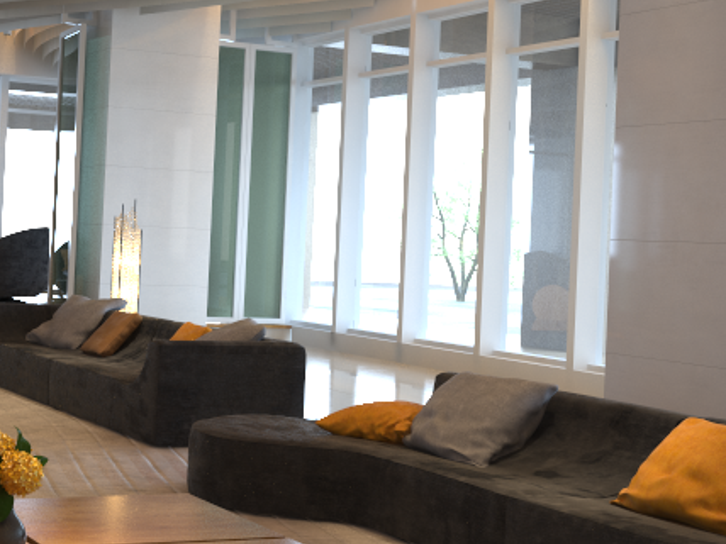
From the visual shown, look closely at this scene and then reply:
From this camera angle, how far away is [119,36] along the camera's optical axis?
1572cm

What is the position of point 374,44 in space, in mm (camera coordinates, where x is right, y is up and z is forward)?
(113, 2454, 16190)

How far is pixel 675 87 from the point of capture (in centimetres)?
803

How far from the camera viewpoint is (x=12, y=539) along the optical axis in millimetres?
4159

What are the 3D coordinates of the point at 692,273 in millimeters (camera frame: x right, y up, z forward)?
(1688, -4, 7891)

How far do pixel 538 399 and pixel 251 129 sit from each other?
11.3 m

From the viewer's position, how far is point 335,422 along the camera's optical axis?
21.5 ft

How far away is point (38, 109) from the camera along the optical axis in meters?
23.1

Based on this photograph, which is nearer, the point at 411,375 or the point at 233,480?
the point at 233,480

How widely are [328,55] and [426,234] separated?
9.96 ft

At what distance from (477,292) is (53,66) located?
11008 mm

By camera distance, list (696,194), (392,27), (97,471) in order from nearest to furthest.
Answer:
(97,471)
(696,194)
(392,27)

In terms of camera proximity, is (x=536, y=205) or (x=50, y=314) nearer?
(x=50, y=314)

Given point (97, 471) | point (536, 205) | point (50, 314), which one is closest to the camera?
point (97, 471)

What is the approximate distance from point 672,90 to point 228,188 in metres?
9.44

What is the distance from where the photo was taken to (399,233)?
51.3ft

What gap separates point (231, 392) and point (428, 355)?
655cm

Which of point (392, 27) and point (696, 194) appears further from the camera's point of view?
point (392, 27)

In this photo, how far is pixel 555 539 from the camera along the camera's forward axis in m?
4.97

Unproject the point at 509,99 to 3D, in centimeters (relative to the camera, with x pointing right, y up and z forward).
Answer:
(134, 160, 1396)

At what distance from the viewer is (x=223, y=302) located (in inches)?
668

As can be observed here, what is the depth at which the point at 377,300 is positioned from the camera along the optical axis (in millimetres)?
15974

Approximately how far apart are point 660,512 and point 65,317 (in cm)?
669
